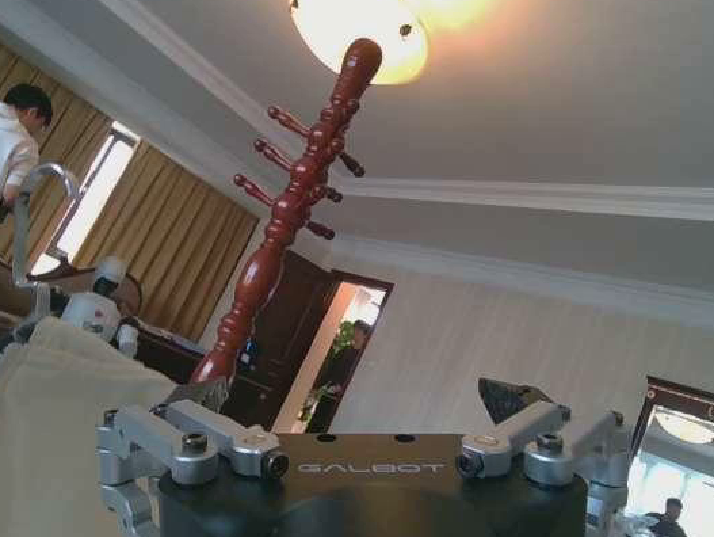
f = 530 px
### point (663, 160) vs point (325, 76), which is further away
Point (325, 76)

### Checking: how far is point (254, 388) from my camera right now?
About 380 cm

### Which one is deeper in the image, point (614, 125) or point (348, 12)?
Point (614, 125)

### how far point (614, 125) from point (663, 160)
About 31 cm

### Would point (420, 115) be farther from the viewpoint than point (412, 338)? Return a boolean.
False

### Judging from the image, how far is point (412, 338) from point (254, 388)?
About 153 cm

